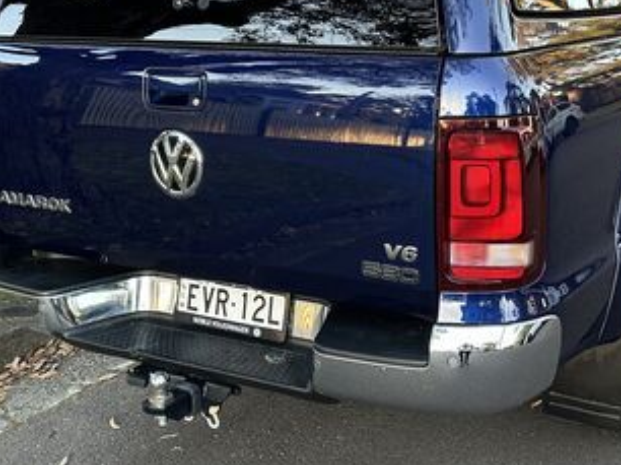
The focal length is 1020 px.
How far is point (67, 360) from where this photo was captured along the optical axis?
436 cm

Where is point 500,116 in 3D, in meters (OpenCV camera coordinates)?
(0.45, -0.27, 2.39)

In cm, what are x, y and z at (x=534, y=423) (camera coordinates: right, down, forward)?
(81, 69, 367)

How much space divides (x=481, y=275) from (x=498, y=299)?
0.08 meters

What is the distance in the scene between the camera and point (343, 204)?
8.51 feet

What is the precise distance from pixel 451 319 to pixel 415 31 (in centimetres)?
73

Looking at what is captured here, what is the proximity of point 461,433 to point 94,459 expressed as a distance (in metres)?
1.25

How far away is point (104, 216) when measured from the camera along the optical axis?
120 inches

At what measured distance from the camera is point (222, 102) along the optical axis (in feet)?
8.85

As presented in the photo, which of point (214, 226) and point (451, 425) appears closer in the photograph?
point (214, 226)

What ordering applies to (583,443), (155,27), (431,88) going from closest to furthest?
1. (431,88)
2. (155,27)
3. (583,443)

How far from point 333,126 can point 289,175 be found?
0.63 ft

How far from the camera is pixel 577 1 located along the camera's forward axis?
2.96 meters

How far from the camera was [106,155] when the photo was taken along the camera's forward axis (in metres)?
2.95

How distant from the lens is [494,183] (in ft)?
8.00

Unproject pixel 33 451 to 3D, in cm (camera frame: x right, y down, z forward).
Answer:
(-93, 74, 367)

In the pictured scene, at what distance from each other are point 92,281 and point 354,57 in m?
1.11

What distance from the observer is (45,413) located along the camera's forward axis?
13.0ft

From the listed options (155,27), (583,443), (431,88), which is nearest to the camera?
(431,88)

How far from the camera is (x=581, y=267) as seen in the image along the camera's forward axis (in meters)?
2.76

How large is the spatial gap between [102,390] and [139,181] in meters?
1.44

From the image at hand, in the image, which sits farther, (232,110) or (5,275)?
(5,275)
